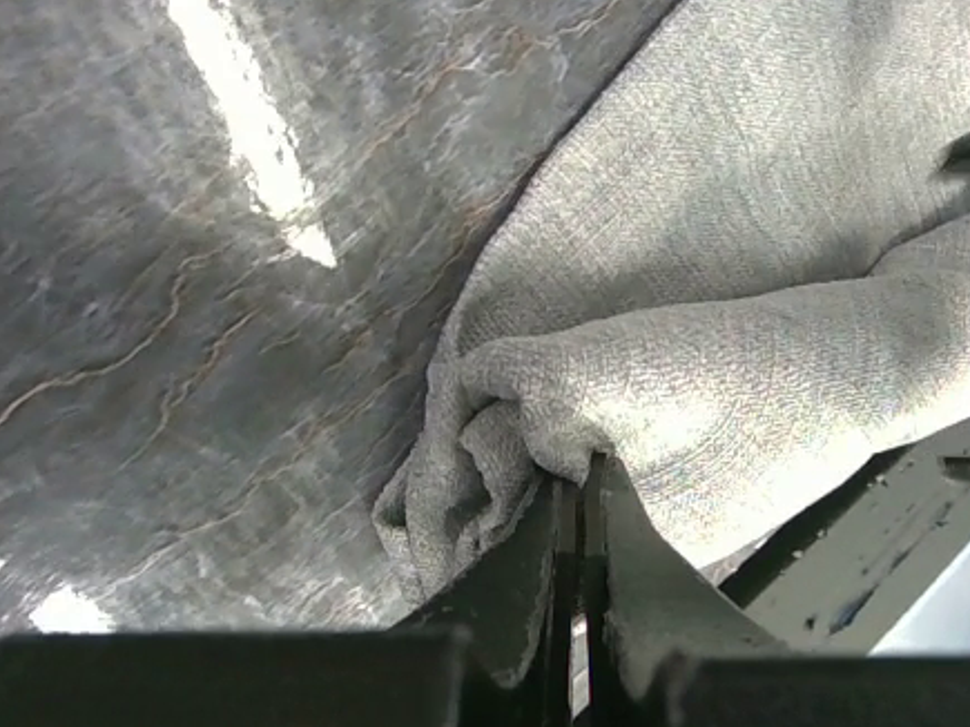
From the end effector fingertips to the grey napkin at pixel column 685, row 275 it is 5 centimetres.
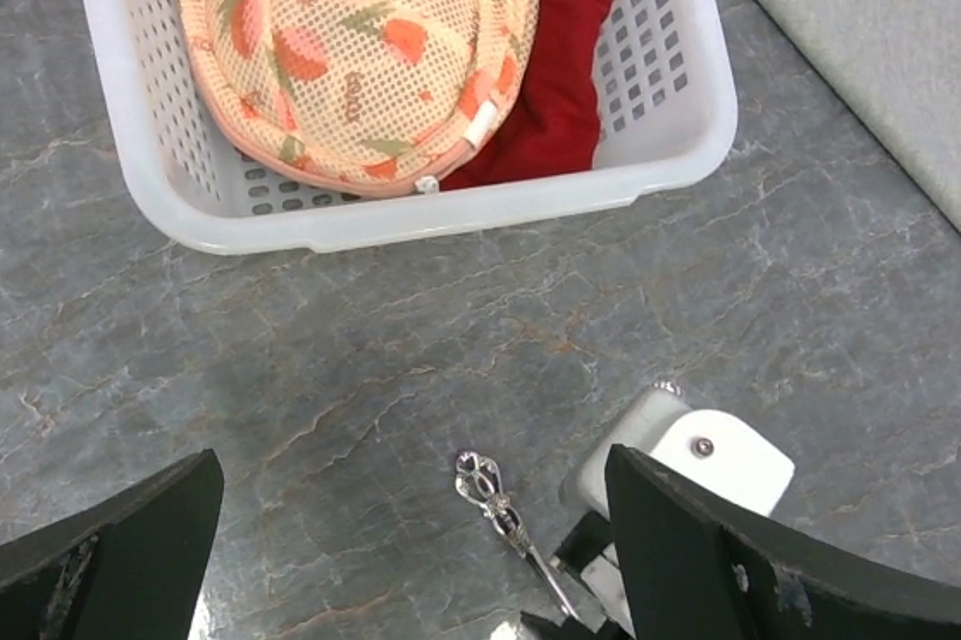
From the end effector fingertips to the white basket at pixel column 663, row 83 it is 27 centimetres.
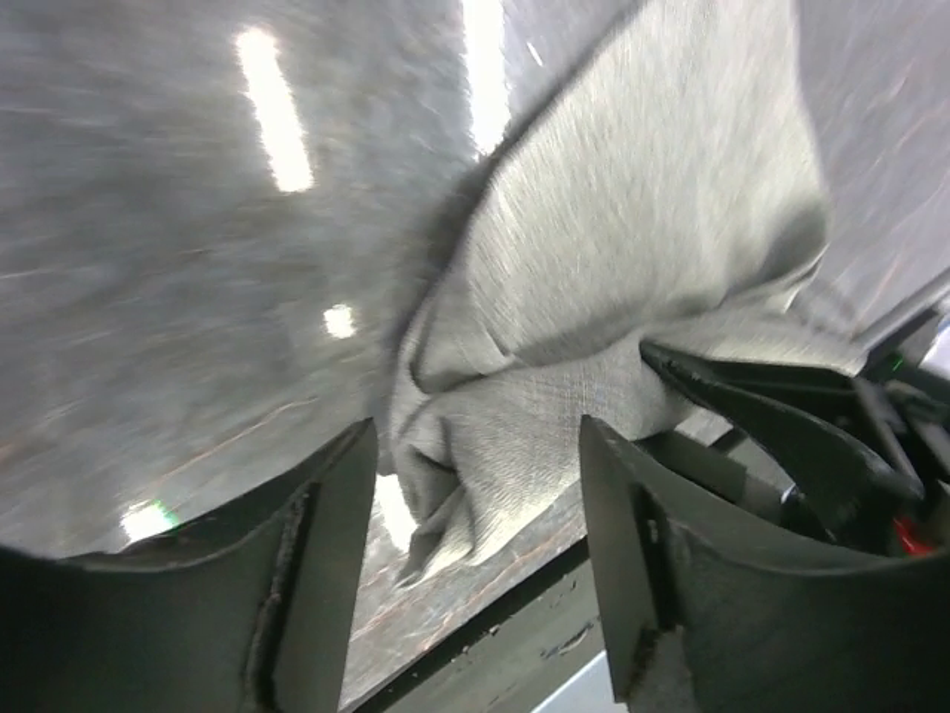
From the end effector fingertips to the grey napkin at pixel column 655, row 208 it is 12 centimetres.
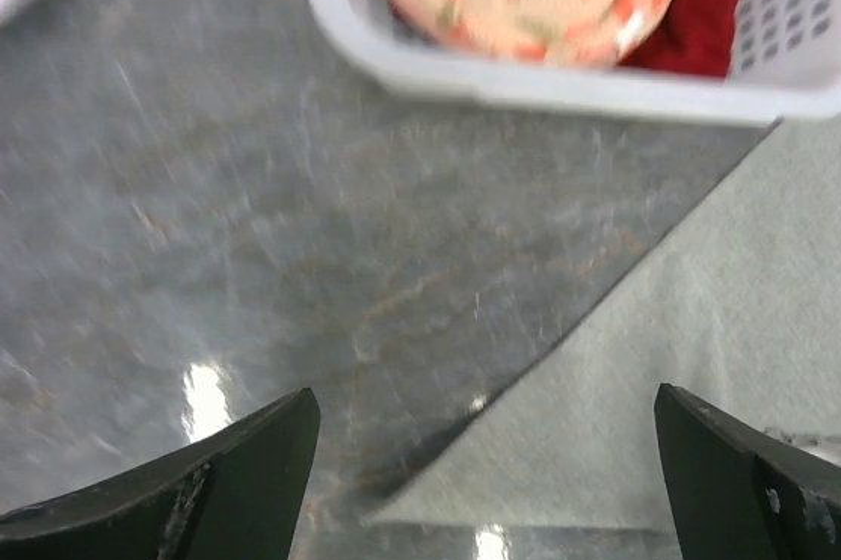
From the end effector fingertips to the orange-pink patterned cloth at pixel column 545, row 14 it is 23 centimetres.
